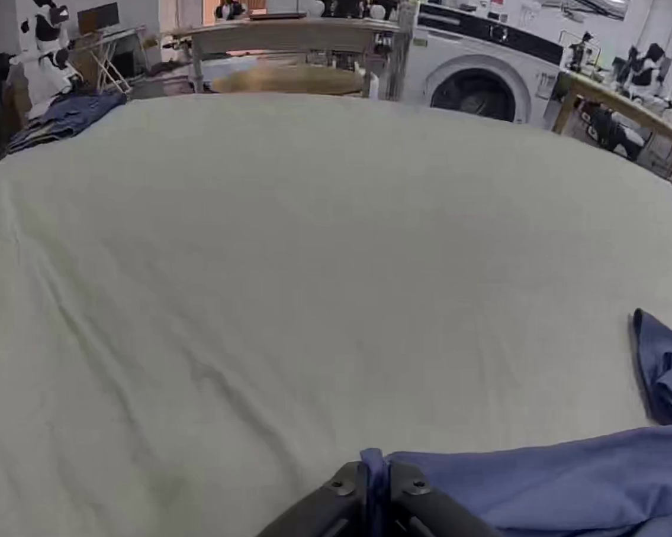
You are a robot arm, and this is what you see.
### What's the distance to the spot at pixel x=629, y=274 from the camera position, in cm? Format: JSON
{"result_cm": 32.6}

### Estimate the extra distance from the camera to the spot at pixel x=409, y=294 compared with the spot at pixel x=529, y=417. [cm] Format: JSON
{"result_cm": 8.1}

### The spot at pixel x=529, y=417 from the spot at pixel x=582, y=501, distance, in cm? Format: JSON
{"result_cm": 7.8}

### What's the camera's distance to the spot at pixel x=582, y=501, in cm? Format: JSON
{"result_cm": 11.4}

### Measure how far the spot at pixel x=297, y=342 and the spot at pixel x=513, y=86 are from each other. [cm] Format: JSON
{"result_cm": 132.2}

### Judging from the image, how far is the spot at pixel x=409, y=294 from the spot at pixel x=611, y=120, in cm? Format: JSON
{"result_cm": 439.1}

